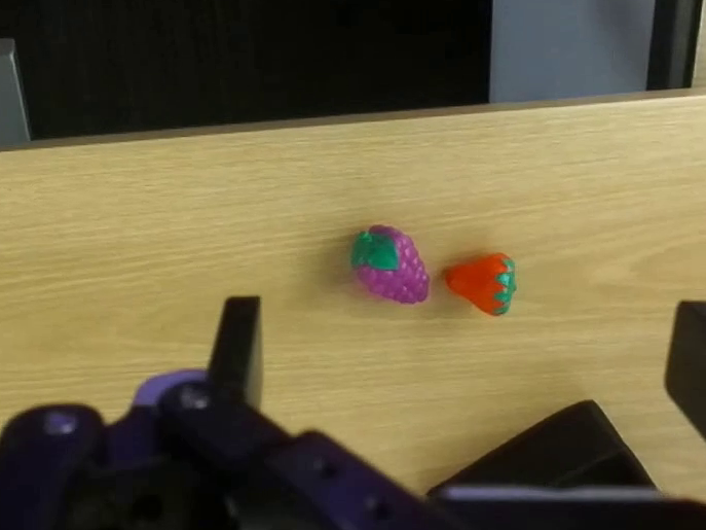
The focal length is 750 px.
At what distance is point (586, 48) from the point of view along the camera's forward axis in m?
0.933

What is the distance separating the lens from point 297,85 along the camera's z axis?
4.264 feet

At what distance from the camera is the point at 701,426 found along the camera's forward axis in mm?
152

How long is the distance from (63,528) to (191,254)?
0.468 meters

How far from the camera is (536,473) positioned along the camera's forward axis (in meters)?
0.623

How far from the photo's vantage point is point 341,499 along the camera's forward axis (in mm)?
88

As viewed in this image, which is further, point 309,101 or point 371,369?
point 309,101

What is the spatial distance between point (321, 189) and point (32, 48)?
0.891 metres

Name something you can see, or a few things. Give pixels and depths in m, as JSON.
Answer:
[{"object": "holder", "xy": [557, 450], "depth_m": 0.629}, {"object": "purple berry toy", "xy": [394, 269], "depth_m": 0.529}, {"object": "strawberry toy", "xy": [484, 283], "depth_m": 0.558}]

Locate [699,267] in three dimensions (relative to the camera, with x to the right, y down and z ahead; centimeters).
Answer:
(27.9, 0.1, 61.7)

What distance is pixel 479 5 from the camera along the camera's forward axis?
4.214ft

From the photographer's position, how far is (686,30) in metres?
0.718

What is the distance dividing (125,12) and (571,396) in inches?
37.35

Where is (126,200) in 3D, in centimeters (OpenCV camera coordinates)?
(-16.0, -4.6, 52.7)

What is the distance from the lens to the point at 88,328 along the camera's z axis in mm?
560

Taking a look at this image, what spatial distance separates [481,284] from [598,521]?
1.541 feet

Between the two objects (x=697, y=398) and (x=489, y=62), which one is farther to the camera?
(x=489, y=62)

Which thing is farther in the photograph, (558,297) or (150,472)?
(558,297)
